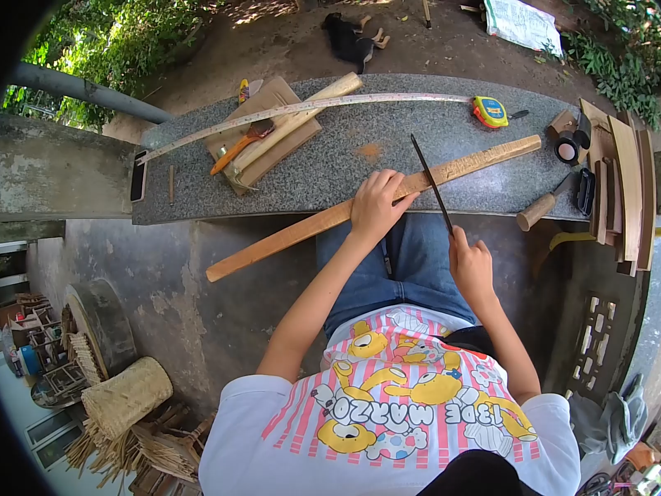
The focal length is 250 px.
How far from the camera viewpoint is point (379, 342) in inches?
14.68

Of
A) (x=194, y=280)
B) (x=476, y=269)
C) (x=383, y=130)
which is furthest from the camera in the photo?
(x=194, y=280)

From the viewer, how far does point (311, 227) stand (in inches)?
17.88

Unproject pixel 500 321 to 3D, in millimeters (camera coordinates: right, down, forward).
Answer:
(268, 119, 324)

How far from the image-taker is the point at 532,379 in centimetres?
29.0

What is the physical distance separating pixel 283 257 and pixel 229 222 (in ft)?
1.10

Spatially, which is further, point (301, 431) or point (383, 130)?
point (383, 130)

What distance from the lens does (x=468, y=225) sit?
971 millimetres

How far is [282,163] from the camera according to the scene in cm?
48.9

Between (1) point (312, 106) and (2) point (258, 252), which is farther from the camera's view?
(2) point (258, 252)

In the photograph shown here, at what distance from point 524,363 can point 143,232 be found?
6.245 ft

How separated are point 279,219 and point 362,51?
1.28 m

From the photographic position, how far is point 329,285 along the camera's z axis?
0.41m

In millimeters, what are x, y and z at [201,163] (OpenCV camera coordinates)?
(-317, -202, 534)

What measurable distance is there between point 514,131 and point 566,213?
0.701 ft

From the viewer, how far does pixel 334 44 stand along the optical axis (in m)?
1.34

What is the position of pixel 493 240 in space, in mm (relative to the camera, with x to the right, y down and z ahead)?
(715, -35, 947)

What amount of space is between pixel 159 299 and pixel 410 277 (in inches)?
60.84

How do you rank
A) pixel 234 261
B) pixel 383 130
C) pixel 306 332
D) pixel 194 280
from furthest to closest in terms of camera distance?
pixel 194 280 > pixel 234 261 > pixel 383 130 > pixel 306 332

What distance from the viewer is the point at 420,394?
21.3 centimetres

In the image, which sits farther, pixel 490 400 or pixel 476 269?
pixel 476 269

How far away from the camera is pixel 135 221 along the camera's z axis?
1.966 ft

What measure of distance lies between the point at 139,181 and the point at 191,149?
22.6 centimetres
